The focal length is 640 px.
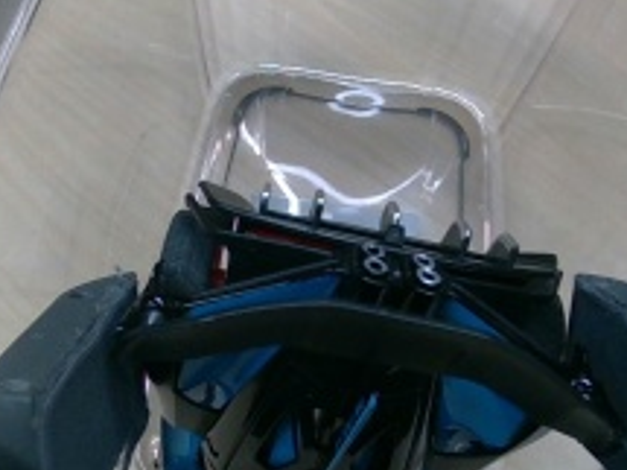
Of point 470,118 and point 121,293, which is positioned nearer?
point 121,293

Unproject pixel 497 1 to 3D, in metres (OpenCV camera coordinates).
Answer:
(0.094, -0.119, 0.334)

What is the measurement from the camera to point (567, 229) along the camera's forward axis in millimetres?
268

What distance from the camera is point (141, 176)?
0.874 ft

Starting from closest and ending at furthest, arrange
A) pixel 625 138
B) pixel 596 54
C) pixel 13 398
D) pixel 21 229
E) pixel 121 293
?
1. pixel 13 398
2. pixel 121 293
3. pixel 21 229
4. pixel 625 138
5. pixel 596 54

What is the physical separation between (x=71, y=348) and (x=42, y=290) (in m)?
0.18

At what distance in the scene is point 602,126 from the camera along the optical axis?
29.7 centimetres

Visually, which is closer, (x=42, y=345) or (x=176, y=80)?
(x=42, y=345)

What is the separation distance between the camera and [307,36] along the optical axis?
31.2 cm

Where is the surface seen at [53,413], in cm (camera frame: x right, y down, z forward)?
(-2.7, 1.8, 6.4)

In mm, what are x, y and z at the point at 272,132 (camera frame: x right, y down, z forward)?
(-18, -45, 282)

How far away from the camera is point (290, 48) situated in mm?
308

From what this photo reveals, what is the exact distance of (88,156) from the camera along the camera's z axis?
0.27m

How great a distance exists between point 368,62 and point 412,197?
7.6 centimetres

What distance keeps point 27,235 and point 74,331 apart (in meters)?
0.19

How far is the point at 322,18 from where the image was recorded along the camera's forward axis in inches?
12.55

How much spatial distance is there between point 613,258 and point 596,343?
0.20 metres

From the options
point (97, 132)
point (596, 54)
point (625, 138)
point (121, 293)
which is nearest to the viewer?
point (121, 293)

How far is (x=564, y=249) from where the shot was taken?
26.4 cm

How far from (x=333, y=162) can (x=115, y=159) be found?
9.3 centimetres

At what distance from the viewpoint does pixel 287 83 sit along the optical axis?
0.30 metres

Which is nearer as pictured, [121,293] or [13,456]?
[13,456]

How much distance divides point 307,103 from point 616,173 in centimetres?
14.1
